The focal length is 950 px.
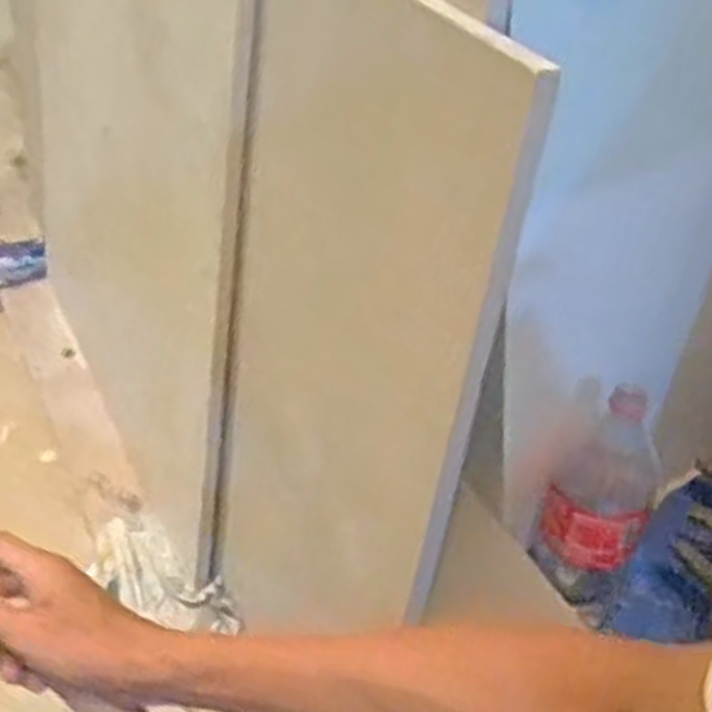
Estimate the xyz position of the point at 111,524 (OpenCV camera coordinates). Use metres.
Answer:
(-0.286, 0.198, 1.113)

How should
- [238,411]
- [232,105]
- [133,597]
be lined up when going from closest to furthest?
[232,105], [238,411], [133,597]

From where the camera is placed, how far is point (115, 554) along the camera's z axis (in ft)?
3.577

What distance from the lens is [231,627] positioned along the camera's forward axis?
98.8 centimetres

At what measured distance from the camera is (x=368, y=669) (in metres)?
0.491

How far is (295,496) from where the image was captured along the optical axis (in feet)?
2.707

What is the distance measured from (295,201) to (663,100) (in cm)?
35.4

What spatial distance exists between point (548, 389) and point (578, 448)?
71 mm

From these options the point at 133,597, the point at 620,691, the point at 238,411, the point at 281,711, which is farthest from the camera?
the point at 133,597

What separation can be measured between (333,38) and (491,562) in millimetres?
542

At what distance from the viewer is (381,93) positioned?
1.906 feet

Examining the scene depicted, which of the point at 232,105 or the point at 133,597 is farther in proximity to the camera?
the point at 133,597

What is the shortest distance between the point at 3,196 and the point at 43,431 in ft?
2.321

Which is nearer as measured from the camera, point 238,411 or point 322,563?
point 322,563

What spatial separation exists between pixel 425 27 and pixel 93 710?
1.396 ft

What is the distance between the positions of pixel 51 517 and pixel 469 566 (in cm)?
54.7

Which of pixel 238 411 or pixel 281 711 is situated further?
pixel 238 411

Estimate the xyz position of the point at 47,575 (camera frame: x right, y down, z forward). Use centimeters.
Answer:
(-17.5, 12.5, 54.0)

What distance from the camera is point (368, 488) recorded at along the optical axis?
26.89 inches

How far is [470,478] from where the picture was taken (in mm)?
904

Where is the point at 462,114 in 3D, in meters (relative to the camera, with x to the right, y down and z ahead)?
(0.057, -0.130, 0.514)

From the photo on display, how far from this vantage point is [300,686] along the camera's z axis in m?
0.496

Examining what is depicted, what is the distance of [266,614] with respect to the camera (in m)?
0.913
